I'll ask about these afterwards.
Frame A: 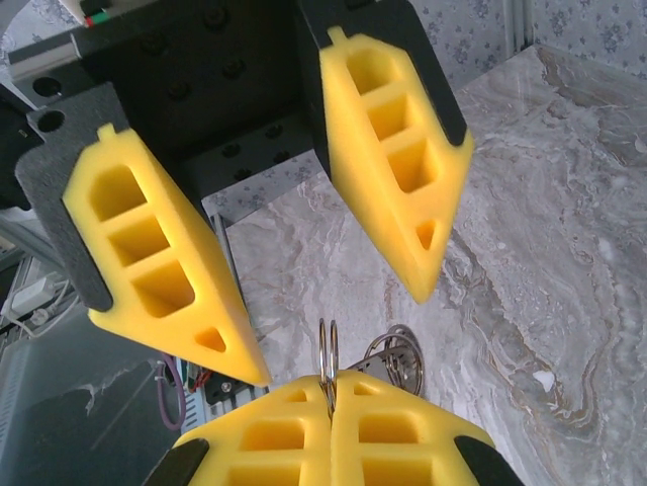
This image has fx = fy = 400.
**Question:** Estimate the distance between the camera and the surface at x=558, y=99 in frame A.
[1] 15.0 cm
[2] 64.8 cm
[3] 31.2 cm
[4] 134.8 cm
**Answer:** 2

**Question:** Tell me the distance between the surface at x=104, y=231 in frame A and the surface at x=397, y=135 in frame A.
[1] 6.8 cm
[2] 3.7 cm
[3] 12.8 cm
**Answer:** 1

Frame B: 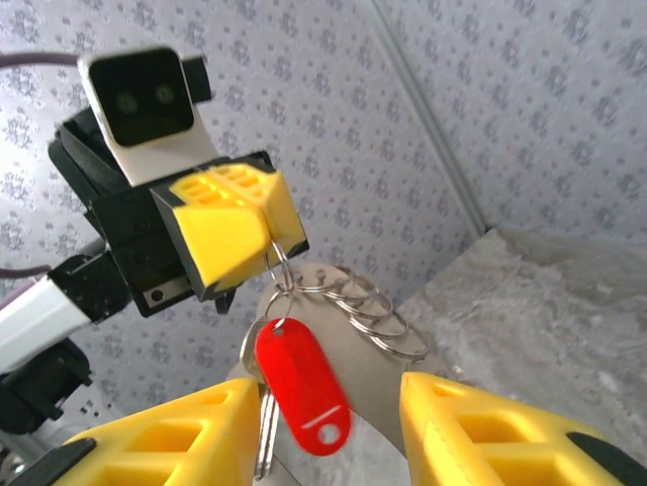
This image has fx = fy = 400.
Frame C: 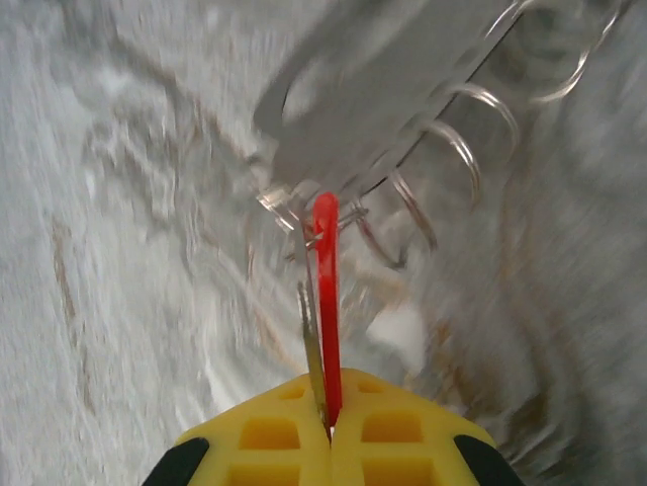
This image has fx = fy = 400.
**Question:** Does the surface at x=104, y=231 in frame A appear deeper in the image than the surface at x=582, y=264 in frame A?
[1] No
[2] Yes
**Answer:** 1

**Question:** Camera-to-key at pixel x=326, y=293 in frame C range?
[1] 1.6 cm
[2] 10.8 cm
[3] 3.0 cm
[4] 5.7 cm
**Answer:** 4

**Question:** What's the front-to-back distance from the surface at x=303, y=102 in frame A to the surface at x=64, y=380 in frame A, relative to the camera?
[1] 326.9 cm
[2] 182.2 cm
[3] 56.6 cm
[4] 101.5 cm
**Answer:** 3

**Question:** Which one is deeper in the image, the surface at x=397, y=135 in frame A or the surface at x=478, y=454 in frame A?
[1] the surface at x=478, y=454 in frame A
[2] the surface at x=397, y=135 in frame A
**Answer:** 2

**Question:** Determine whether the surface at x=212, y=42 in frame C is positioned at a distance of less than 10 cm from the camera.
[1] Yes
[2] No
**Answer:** 2

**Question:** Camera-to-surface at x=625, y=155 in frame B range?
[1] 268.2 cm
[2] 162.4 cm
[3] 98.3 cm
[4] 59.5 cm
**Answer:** 4

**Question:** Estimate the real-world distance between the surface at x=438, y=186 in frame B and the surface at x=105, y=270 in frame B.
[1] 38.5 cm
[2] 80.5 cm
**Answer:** 2

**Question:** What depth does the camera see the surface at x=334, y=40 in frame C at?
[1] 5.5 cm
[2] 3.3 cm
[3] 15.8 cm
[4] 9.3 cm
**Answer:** 3

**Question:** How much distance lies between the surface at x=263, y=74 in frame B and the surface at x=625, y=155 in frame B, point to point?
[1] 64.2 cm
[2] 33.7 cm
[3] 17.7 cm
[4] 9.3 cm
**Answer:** 1

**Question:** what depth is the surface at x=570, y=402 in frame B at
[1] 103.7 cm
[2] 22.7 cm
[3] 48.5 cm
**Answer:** 3

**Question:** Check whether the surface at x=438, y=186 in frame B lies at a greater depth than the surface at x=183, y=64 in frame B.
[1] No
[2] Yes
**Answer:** 2

